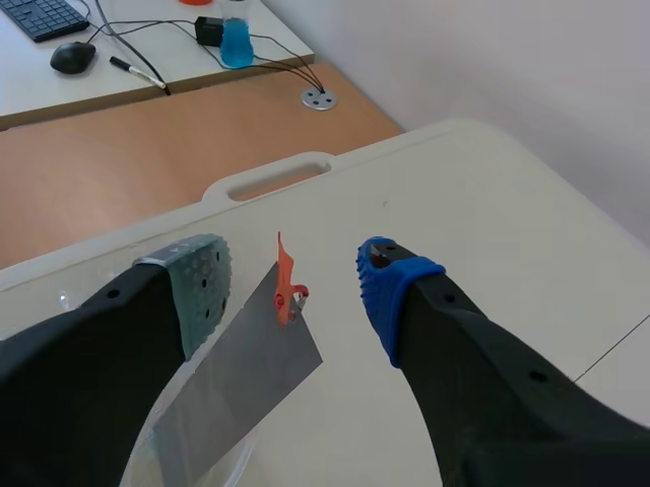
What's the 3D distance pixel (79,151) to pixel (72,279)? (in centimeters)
Close to 46.2 centimeters.

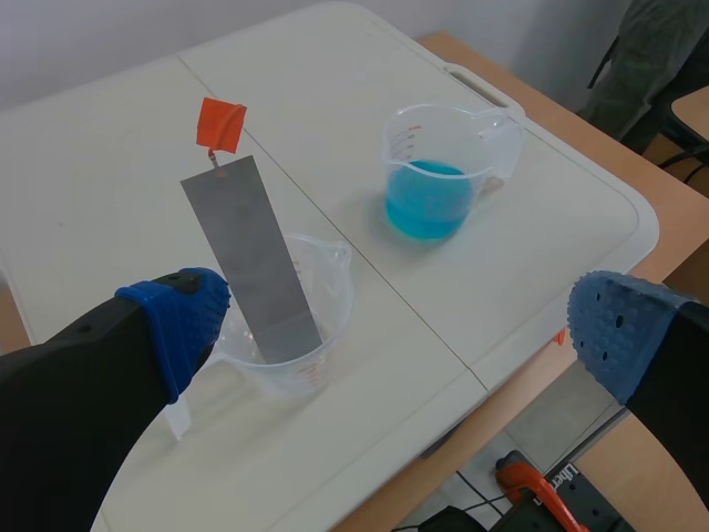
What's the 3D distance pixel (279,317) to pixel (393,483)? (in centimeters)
Close to 27.3 centimeters.

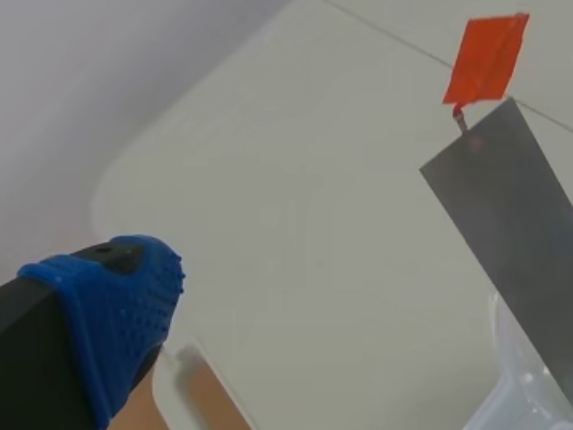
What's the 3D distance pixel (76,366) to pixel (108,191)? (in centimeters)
Close to 46.4 centimeters.

